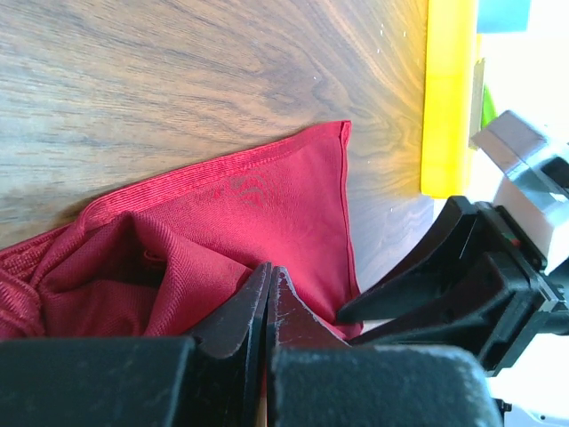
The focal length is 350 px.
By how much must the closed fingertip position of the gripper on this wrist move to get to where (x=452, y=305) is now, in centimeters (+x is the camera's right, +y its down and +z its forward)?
(10.1, 2.6, 4.7)

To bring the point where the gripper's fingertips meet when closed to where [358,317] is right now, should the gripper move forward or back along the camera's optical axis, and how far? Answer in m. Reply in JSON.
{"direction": "forward", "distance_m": 0.093}

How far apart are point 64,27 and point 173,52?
3.5 centimetres

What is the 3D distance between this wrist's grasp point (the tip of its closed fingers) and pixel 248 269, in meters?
0.010

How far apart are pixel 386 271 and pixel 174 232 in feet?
1.063

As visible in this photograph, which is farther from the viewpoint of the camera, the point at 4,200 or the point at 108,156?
the point at 108,156

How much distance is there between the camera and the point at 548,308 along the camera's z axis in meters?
0.170

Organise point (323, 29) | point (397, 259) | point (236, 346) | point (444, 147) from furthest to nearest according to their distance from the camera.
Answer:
point (444, 147) → point (397, 259) → point (323, 29) → point (236, 346)

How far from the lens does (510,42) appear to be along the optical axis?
658mm

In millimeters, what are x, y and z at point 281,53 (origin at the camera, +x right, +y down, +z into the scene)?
(-4, -80, 170)

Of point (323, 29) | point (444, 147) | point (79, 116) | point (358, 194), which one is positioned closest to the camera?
point (79, 116)

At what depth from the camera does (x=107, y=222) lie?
97mm

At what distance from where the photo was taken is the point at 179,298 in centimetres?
10.2

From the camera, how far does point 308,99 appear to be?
0.199 m

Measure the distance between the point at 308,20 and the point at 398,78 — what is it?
21.7cm

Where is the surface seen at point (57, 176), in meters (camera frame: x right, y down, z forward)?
(-0.059, -0.010, 0.086)

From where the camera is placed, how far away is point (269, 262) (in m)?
0.148

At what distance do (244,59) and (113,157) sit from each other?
0.246 ft

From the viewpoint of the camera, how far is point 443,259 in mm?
225

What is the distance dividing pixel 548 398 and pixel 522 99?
1.990 ft

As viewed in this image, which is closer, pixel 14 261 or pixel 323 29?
pixel 14 261

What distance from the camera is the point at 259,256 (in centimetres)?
16.2

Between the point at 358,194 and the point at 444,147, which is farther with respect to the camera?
the point at 444,147

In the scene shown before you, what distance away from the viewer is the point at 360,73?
10.61 inches

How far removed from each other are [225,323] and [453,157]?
0.504 m

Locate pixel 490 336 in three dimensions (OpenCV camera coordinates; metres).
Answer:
(0.112, 0.067, 0.192)

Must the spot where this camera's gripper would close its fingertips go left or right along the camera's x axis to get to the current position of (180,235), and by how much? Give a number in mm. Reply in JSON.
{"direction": "left", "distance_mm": 31}
